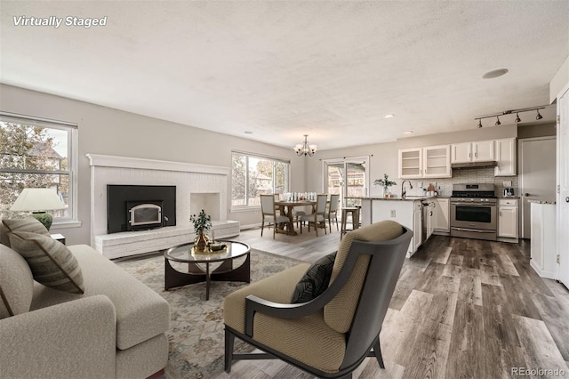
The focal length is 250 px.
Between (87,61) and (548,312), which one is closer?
(548,312)

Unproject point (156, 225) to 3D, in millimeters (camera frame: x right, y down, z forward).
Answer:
(-2341, 656, 4504)

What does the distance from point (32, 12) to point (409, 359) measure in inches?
149

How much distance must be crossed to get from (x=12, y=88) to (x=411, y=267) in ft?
19.6

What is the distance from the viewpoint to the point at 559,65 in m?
2.75

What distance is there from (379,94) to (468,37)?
1.39 m

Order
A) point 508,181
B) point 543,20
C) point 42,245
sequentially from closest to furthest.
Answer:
point 42,245
point 543,20
point 508,181

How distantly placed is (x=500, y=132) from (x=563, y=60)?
10.4 feet

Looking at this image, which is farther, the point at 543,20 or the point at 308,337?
the point at 543,20

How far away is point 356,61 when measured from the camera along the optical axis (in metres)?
2.69

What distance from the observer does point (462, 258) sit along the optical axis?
3.88 m

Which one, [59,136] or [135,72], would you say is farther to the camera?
[59,136]

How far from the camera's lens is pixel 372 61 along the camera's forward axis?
2.69 m

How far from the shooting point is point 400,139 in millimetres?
6605

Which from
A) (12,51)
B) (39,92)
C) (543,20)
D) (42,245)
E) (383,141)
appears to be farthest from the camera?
(383,141)

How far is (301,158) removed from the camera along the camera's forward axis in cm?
862

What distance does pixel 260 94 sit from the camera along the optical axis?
3605 millimetres

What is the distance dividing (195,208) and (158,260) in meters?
1.94

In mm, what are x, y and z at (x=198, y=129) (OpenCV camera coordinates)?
(-1912, -1338, 5508)

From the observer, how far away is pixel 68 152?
384 cm

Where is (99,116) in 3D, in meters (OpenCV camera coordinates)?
(-3.06, -1.21, 4.08)

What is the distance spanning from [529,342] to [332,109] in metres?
3.65

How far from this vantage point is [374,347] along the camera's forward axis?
150cm
